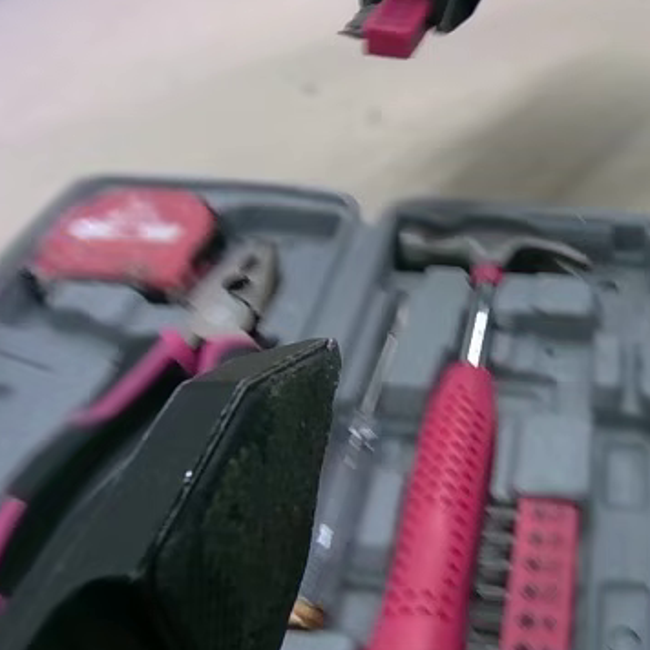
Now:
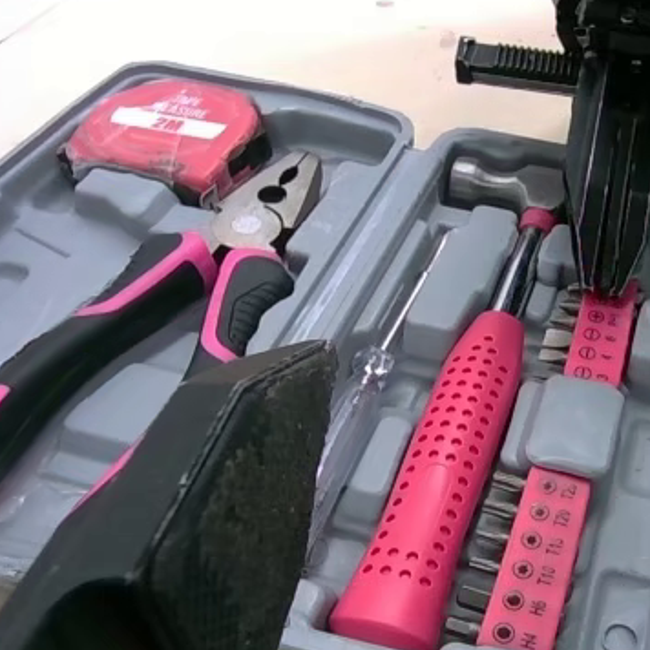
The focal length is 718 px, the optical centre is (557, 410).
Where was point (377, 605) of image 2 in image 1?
[402, 642]
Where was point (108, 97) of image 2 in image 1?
[63, 212]
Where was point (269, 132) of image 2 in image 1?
[222, 226]
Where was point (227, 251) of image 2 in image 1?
[203, 342]
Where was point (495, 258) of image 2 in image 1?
[454, 313]
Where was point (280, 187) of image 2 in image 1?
[242, 275]
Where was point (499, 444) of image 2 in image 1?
[487, 482]
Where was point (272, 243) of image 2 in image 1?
[244, 329]
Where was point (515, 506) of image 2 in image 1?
[512, 535]
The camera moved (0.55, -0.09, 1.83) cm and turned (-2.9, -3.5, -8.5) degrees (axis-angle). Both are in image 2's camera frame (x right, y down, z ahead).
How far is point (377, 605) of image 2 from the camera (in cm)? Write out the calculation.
Same point in image 1: (402, 642)
Lens distortion: small
Without the rotation = (402, 642) rotated by (2.9, 3.5, 8.5) degrees = (420, 579)
Shift in x = 420 − 377 = 43 px
Pixels from centre = 420 − 557 = -137 px
Depth = (focal length × move right − pixels from centre × move ahead) ÷ shift = (718 × 0.55 − (-137) × 1.83) ÷ 43 = (394.9 − (-250.71)) ÷ 43 = 645.61 ÷ 43 = 15.0 cm
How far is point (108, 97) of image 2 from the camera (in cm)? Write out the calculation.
Same point in image 1: (63, 212)
Lens distortion: too large to triangulate
Depth ≈ 26.2 cm
